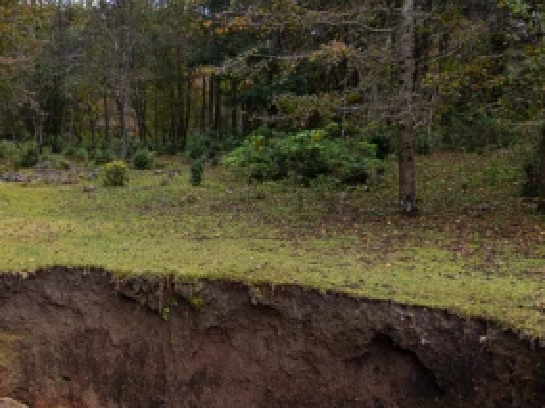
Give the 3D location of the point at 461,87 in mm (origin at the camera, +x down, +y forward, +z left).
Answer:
(-1915, 11473, -3006)

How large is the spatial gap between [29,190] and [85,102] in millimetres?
18402

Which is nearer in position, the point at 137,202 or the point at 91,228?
the point at 91,228

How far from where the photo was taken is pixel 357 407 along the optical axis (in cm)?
759

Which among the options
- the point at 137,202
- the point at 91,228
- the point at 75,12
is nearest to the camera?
the point at 91,228

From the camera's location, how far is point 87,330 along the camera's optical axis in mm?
8152

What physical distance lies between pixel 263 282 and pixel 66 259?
2.92 m

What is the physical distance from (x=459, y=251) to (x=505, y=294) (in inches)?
85.8

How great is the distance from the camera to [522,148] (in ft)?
58.4

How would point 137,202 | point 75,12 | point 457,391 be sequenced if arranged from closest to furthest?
point 457,391 < point 137,202 < point 75,12

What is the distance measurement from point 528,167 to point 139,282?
8.53 metres

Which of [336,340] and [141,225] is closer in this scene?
[336,340]

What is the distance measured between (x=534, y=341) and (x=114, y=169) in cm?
1419

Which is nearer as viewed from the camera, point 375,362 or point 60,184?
point 375,362

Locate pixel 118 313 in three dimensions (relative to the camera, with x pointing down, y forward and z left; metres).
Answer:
(1.52, 8.16, 2.14)

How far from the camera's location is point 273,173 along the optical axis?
1580 cm

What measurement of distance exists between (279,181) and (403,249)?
6648 mm

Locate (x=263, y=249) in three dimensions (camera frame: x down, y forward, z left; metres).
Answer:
(0.72, 9.62, 0.19)

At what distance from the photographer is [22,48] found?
75.1 feet

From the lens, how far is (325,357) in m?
7.68

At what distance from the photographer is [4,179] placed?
19.2m

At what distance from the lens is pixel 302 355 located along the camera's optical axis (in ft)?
25.5

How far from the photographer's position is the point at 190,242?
9992 millimetres
